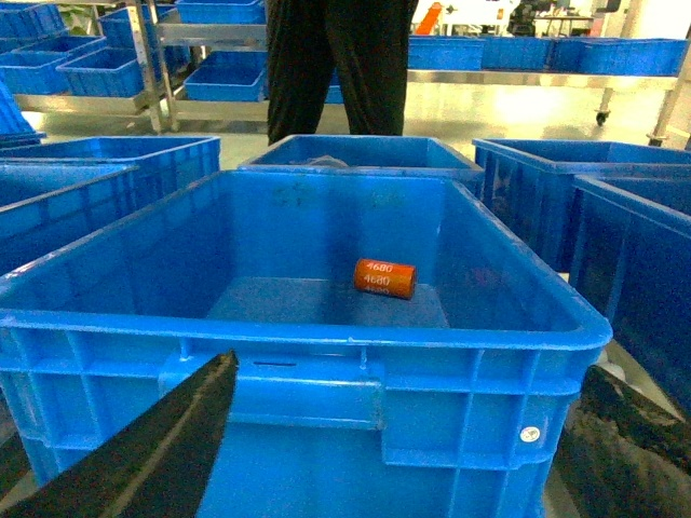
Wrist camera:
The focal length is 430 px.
Give me the direct distance from the surface at (606,146) to the surface at (376,409). Use a full sentence.
Answer:
distance from the surface at (606,146) to the surface at (376,409) is roughly 105.4 cm
distance from the surface at (572,230) to the surface at (311,416)? Use a full sentence.
Answer:
distance from the surface at (572,230) to the surface at (311,416) is roughly 55.2 cm
Is the camera closer to the surface at (606,146) than to the surface at (358,364)?
Answer:
no
Give an estimate of the distance between the surface at (337,460) and the surface at (130,377). Use a full sentence.
Answer:
The vector from the surface at (337,460) to the surface at (130,377) has a length of 11.7 cm.
Of the surface at (337,460) and the surface at (130,377), which one is farther from the camera? Use a full sentence.
Answer:
When the surface at (130,377) and the surface at (337,460) are compared by camera distance, the farther is the surface at (337,460).
Which one is less deep in the scene, the surface at (572,230) or the surface at (311,416)? Use a full sentence.
Answer:
The surface at (572,230) and the surface at (311,416) differ in depth, and the closer of them is the surface at (311,416).
